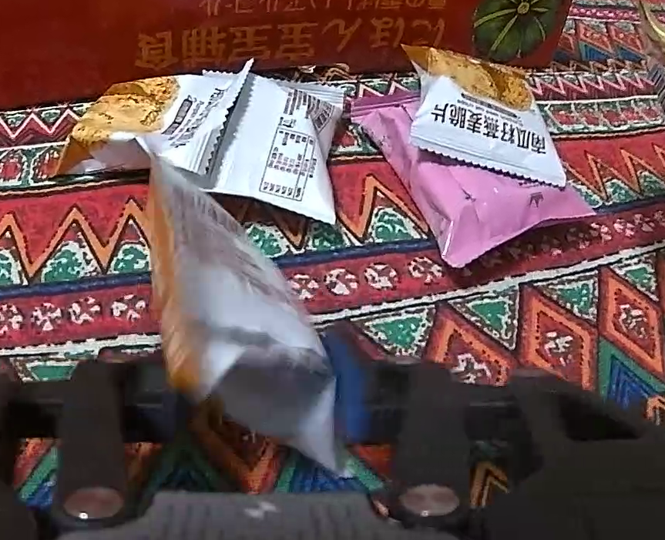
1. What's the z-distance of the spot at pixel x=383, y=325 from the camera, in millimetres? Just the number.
186
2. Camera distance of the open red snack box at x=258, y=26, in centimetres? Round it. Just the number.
24
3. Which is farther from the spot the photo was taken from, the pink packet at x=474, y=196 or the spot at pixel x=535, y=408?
pink packet at x=474, y=196
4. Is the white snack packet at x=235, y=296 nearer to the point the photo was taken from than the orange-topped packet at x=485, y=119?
yep
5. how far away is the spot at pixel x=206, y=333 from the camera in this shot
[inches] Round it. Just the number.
4
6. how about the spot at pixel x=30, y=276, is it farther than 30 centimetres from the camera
nope
